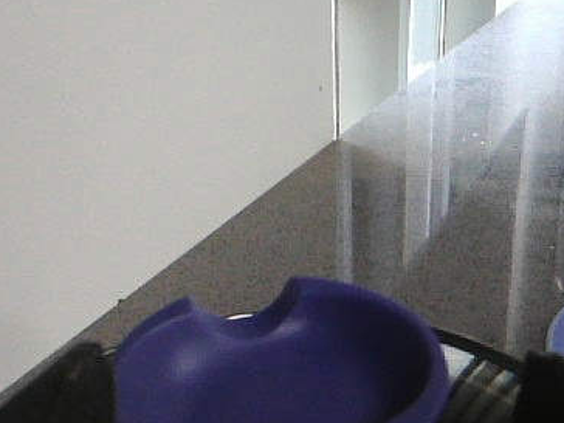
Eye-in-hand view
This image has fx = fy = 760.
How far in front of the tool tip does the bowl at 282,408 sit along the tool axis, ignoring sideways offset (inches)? 0.8
